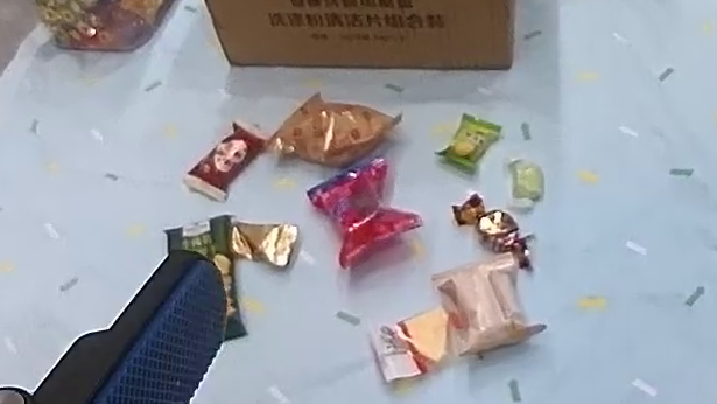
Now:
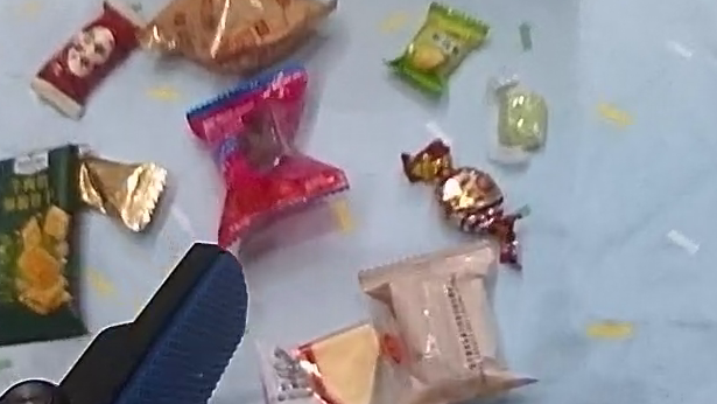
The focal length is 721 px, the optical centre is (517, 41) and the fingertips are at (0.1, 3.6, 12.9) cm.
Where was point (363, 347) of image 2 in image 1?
[437, 321]
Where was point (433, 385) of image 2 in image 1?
[482, 332]
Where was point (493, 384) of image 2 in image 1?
[520, 330]
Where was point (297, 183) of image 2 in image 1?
[390, 224]
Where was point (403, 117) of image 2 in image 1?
[451, 185]
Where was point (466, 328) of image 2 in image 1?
[501, 298]
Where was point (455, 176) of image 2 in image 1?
[487, 216]
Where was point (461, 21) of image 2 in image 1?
[483, 124]
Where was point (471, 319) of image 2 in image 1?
[504, 294]
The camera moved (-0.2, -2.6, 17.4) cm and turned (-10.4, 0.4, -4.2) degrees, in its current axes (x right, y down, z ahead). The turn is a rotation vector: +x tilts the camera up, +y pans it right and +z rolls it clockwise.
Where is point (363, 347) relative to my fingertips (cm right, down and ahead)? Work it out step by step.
In image 1: (437, 321)
Lens distortion: noticeable, but triangulation still works here
Corrected for the turn = (437, 321) rotated by (10.4, -0.4, 4.2) degrees = (421, 173)
Shift in y = 173 - 347 = -174 px
Pixels from centre = 173 - 41 = 132 px
Depth = (focal length · move down - pixels from centre · move ahead) / shift = (721 · (-2.6) - 132 · 17.4) / (-174) = (-1874.6 - 2296.8) / (-174) = -4171.4 / (-174) = 24.0 cm
Right of the camera ≈ -5.6 cm
Down from the camera ≈ 11.0 cm
From the fingertips = (right, down, depth) - fingertips = (-5.6, 11.0, 24.0) - (0.1, 3.6, 12.9) = (-5.7, 7.4, 11.1) cm
Between the fingers? no
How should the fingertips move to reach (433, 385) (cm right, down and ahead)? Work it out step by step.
In image 1: (482, 332)
Lens distortion: noticeable, but triangulation still works here
Corrected for the turn = (482, 332) rotated by (10.4, -0.4, 4.2) degrees = (463, 186)
Shift in y = 186 - 385 = -199 px
Pixels from centre = 186 - 41 = 145 px
Depth = (focal length · move down - pixels from centre · move ahead) / shift = (721 · (-2.6) - 145 · 17.4) / (-199) = (-1874.6 - 2523) / (-199) = -4397.6 / (-199) = 22.1 cm
Right of the camera ≈ -2.8 cm
Down from the camera ≈ 11.5 cm
From the fingertips = (right, down, depth) - fingertips = (-2.8, 11.5, 22.1) - (0.1, 3.6, 12.9) = (-2.9, 7.9, 9.2) cm
Between the fingers? no
